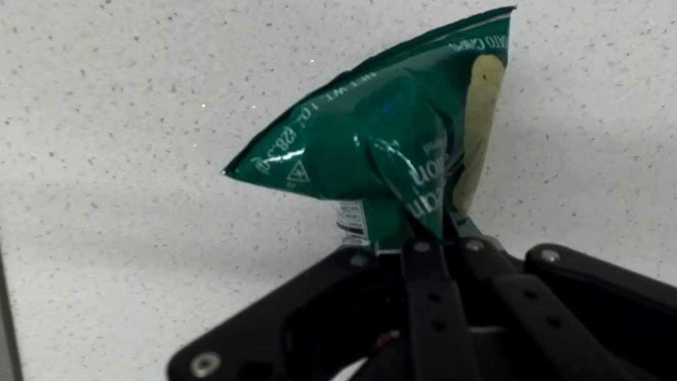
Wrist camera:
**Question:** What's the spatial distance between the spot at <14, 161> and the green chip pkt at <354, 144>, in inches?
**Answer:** ~9.3 inches

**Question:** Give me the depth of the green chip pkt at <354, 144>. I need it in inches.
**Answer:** ~4.9 inches

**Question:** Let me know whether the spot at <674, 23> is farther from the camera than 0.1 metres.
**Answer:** Yes

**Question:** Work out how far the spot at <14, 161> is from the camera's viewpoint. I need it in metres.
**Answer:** ~0.264 metres

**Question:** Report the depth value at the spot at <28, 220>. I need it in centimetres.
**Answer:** ~28.0 centimetres

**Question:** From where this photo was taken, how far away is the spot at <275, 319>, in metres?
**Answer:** ~0.099 metres

